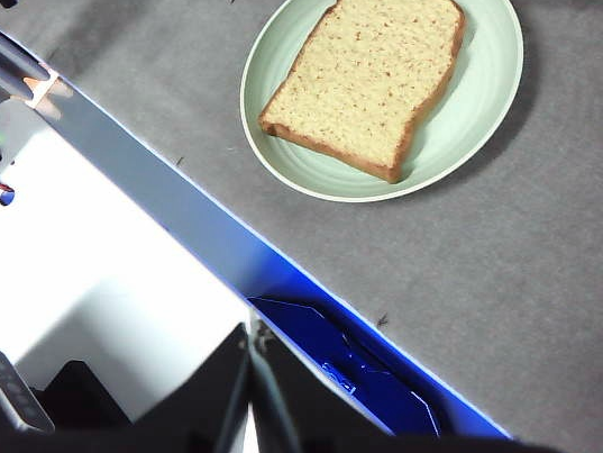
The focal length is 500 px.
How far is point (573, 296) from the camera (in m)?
0.296
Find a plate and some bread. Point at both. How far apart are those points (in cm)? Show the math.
Plate: at (496, 97), depth ≈ 33.0 cm
Bread: at (367, 75), depth ≈ 36.0 cm
Gap in the image plane ≈ 8.0 cm
Depth gap = 36.0 - 33.0 = 3.0 cm
Straight-line distance = √(gap in the image plane² + depth gap²) = √(8.0² + 3.0²) = 8.5 cm
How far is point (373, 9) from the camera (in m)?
0.372
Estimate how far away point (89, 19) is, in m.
0.525
